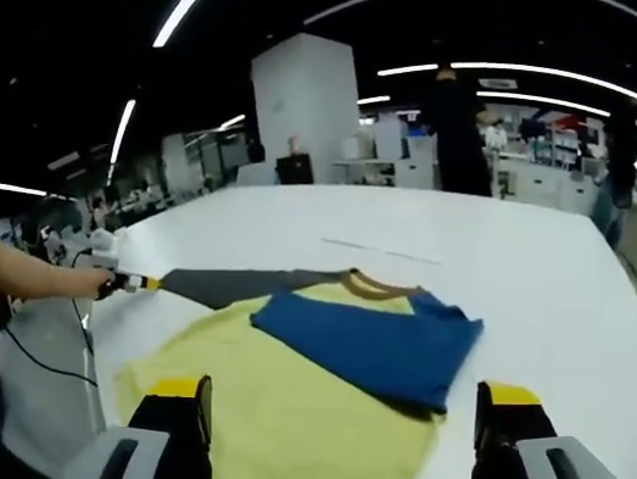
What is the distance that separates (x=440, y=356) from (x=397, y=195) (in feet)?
2.539

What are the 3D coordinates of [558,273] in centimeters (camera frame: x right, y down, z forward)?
(43.6, 5.1, 31.6)

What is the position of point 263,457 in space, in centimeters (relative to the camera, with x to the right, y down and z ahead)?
(-5.4, 19.3, 16.6)

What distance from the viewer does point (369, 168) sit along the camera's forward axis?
2.865 metres

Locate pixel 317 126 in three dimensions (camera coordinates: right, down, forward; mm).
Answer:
(-32, -1424, 3019)

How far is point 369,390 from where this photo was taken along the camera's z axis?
0.727 ft

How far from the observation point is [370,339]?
0.942ft

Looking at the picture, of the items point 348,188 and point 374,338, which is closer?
point 374,338

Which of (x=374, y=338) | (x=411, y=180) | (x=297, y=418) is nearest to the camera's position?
(x=297, y=418)

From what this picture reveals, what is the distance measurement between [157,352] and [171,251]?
51.7cm

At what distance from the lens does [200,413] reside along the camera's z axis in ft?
0.231

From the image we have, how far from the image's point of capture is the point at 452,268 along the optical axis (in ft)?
1.357

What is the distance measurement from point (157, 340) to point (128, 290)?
167mm

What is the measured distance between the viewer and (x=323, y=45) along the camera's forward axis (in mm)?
2839

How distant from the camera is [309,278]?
1.479 feet

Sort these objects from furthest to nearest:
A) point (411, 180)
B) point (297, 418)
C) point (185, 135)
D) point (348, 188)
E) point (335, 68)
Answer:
point (185, 135), point (335, 68), point (411, 180), point (348, 188), point (297, 418)

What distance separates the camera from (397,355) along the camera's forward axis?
0.254 meters

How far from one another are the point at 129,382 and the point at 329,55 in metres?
3.899

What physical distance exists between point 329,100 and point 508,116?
3843mm

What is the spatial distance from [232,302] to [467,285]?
0.394 metres

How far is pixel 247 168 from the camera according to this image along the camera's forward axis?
6.478 ft

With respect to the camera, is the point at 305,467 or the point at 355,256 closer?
the point at 305,467
